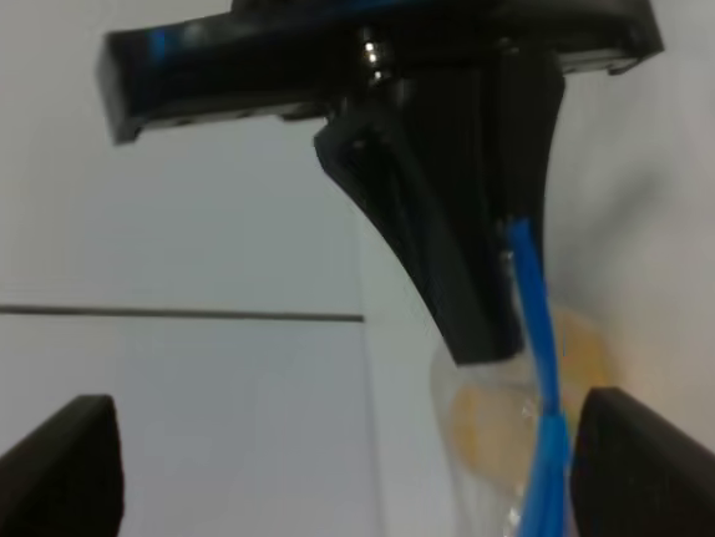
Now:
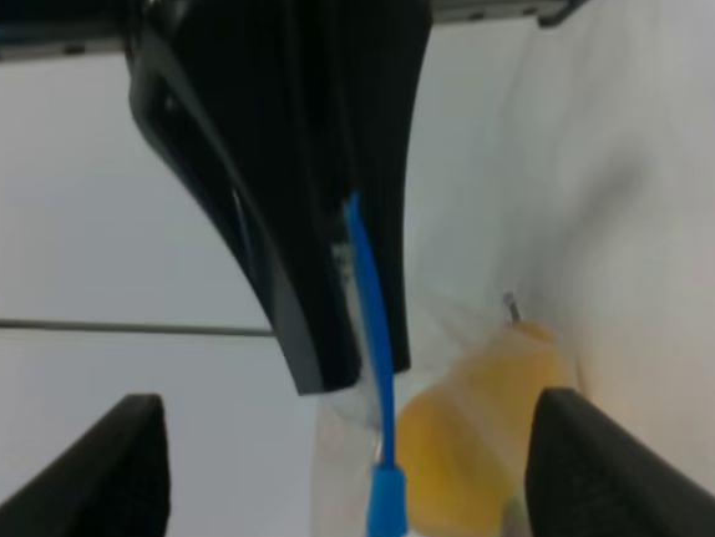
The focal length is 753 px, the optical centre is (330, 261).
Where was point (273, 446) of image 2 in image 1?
[323, 404]
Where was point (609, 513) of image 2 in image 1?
on the gripper
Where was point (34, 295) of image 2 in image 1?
[93, 266]
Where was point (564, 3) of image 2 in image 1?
moved
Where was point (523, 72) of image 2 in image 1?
hidden
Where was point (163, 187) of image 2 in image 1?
[212, 161]
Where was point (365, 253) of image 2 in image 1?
moved
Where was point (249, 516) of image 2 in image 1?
[305, 468]
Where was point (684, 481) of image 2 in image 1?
on the gripper
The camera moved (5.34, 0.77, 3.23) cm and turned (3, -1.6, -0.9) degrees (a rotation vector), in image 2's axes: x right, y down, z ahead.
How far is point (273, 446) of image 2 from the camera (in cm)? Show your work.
Match in image 1: (323, 404)
Lens distortion: small
With the camera's turn undone = (323, 404) rotated by (-3, 1.6, 0.9) degrees = (341, 445)
Shift in x = 341 − 273 = 68 px
Pixels from centre = 341 − 330 = 11 px
Depth = (focal length × move right − pixels from centre × move ahead) ÷ shift = (753 × 5.34 − 11 × 3.23) ÷ 68 = (4021.02 − 35.53) ÷ 68 = 3985.49 ÷ 68 = 58.6 cm
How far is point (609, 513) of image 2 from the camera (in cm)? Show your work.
Match in image 1: it moves with the camera, so can't triangulate
Depth ≈ 9.4 cm
